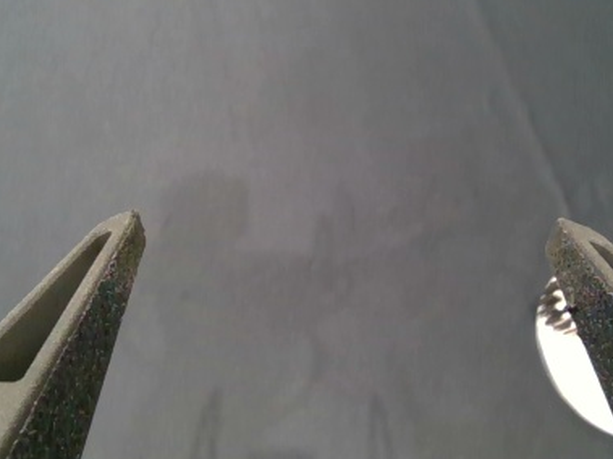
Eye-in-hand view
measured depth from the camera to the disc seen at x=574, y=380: 35 centimetres
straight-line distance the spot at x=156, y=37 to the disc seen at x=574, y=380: 42 centimetres
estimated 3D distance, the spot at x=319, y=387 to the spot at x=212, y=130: 21 centimetres
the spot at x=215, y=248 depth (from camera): 38 centimetres
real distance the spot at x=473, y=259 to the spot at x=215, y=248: 19 centimetres
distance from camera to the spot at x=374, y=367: 36 centimetres
